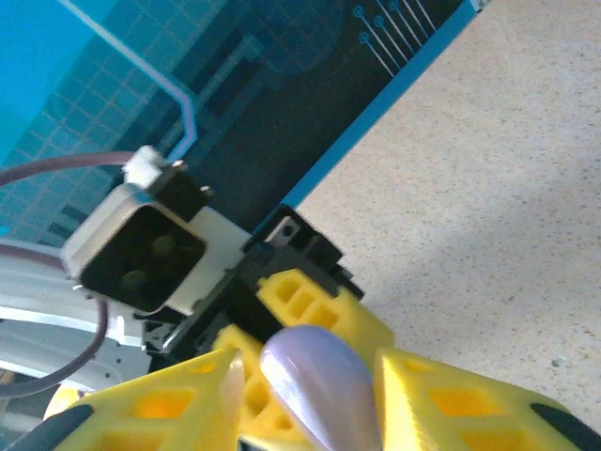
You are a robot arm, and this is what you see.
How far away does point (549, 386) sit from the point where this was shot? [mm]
280 mm.
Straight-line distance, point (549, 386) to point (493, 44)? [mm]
481 mm.
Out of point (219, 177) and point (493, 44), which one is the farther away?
Point (219, 177).
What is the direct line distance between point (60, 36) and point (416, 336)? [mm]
624 mm.
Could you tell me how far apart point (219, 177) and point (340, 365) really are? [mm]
642 mm.
